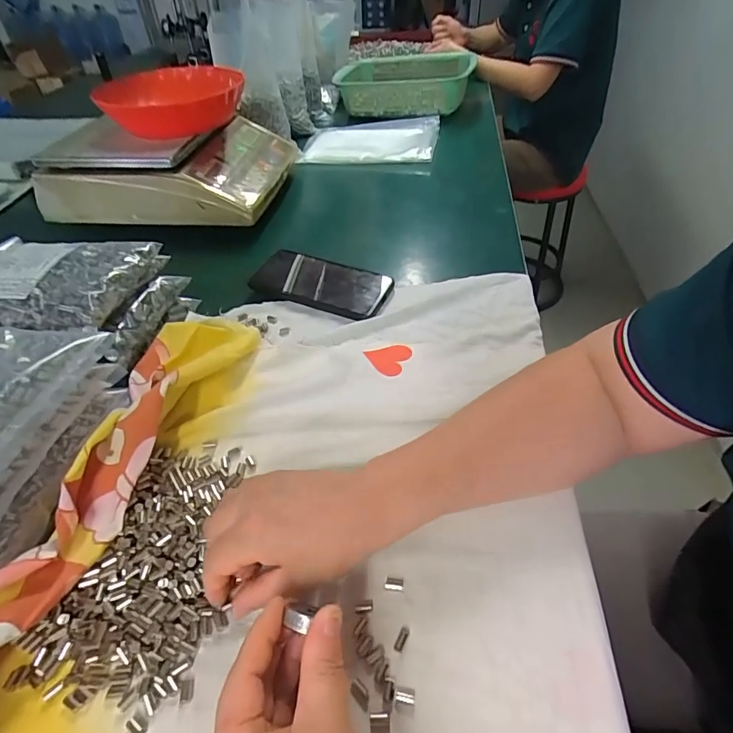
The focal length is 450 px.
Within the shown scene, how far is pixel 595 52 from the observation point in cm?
106.4

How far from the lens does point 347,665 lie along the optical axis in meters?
0.26

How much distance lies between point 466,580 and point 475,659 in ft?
0.15

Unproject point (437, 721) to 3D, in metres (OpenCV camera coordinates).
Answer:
(0.038, 0.192, 0.243)

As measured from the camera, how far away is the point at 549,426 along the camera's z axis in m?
0.31

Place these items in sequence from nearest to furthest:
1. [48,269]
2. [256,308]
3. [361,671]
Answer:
[361,671]
[48,269]
[256,308]

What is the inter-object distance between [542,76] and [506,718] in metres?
1.24

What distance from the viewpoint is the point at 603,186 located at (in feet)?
4.67

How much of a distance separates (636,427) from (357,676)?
0.24 metres

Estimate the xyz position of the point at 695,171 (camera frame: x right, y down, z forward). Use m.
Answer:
(1.110, -0.657, 1.507)

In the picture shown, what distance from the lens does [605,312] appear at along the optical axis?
1686mm

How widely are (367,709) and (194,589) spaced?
0.422 ft

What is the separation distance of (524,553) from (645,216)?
5.336 ft

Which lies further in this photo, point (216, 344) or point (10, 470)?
point (216, 344)

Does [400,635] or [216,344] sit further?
[216,344]

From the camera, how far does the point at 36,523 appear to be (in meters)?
0.31

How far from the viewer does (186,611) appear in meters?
0.29

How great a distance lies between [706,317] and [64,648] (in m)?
0.43

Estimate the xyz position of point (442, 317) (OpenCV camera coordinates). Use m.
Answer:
(0.082, -0.052, 0.481)

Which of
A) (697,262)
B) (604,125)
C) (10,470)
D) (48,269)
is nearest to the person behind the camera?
(10,470)

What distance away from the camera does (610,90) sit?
3.955 feet

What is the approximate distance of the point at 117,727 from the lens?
0.25 m

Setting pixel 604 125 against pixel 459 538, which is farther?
pixel 604 125
